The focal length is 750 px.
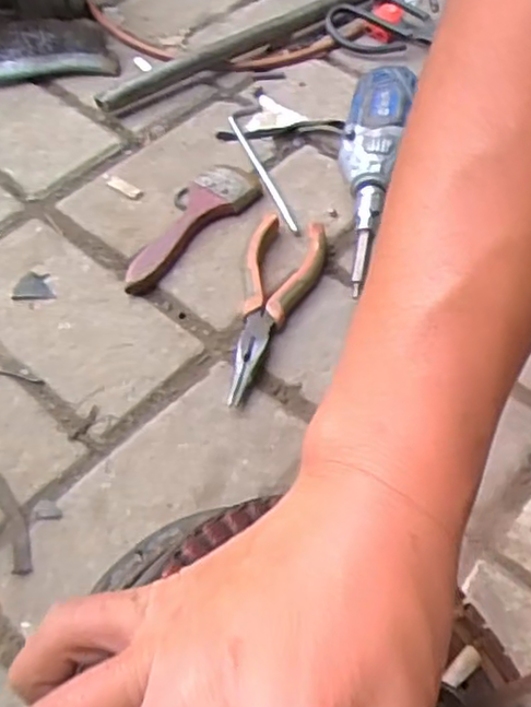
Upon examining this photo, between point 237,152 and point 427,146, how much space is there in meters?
0.389

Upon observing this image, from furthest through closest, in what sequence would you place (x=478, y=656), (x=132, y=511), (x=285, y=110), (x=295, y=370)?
1. (x=285, y=110)
2. (x=295, y=370)
3. (x=132, y=511)
4. (x=478, y=656)

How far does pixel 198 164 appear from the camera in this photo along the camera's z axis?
1.959ft

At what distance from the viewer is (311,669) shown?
0.184 m

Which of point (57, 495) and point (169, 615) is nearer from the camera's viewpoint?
point (169, 615)

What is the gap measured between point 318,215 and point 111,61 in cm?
26.1

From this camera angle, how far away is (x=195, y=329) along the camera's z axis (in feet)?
1.663

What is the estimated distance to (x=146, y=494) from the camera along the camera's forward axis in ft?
1.436

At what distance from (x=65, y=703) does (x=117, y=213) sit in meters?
0.428

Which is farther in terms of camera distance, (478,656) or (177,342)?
(177,342)

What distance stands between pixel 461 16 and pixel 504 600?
0.966 ft

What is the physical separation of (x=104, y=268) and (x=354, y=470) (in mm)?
358

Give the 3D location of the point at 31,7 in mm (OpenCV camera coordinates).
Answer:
(-212, -314, 671)

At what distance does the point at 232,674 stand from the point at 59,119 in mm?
547

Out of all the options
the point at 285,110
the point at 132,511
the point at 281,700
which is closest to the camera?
the point at 281,700

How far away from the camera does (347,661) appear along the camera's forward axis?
7.40 inches

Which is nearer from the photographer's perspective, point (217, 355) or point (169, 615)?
point (169, 615)

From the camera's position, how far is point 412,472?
0.220 meters

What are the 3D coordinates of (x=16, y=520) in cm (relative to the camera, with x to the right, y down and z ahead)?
(-13.7, 9.1, 43.3)

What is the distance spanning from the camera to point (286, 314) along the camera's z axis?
19.48 inches

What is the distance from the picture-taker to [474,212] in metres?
0.225

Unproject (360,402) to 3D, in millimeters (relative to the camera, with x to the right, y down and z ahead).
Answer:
(29, 15, 231)

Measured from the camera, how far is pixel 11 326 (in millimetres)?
513
